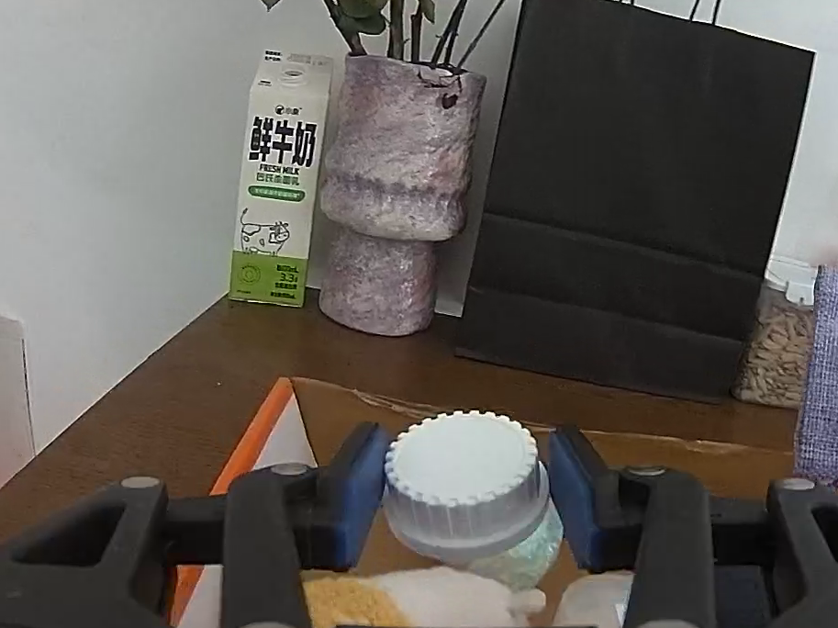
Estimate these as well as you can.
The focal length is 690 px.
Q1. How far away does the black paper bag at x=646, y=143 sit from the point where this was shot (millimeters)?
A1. 570

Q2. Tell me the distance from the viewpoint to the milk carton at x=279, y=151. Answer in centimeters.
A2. 60.5

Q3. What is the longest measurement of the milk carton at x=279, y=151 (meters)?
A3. 0.235

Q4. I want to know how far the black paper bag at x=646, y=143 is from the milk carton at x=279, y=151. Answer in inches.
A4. 12.9

